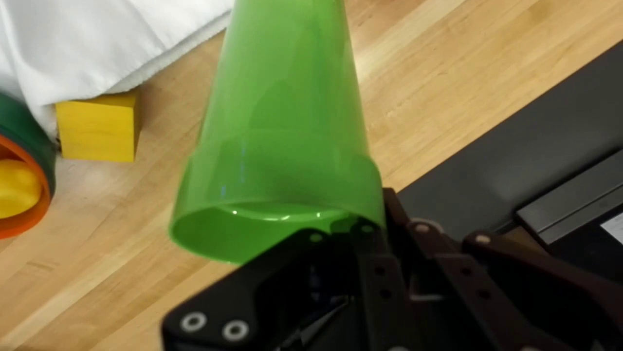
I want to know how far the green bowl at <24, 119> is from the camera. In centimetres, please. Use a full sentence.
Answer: Seen from the camera, the green bowl at <24, 119> lies at a depth of 27.1 centimetres.
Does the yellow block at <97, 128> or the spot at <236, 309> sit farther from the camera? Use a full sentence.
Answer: Between the yellow block at <97, 128> and the spot at <236, 309>, the one lying at greater depth is the yellow block at <97, 128>.
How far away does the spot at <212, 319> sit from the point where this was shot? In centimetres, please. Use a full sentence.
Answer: Measured from the camera, the spot at <212, 319> is 8.3 centimetres away.
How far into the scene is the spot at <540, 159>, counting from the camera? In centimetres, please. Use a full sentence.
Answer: In this image, the depth of the spot at <540, 159> is roughly 200.2 centimetres.
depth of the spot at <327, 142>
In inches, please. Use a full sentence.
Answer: Seen from the camera, the spot at <327, 142> lies at a depth of 4.9 inches.
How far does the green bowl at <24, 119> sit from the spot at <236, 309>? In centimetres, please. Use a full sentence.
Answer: The distance of the spot at <236, 309> from the green bowl at <24, 119> is about 28.2 centimetres.
